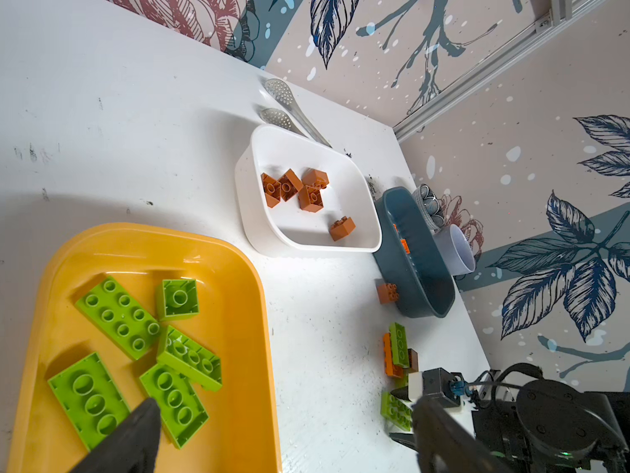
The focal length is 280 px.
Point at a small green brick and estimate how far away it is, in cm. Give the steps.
Location: (168, 388)
Opposite edges: (154, 365), (193, 435)
Size in pixels = √((193 − 154)² + (435 − 365)²) = 80 px
Actual size ≈ 6.3 cm
Depth = focal length × actual size / size in pixels = 280 × 6.3 / 80 = 22.1 cm
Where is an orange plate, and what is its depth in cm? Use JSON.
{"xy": [224, 469], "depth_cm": 25.2}
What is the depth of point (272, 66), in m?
0.546
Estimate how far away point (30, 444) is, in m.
0.176
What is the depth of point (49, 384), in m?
0.190
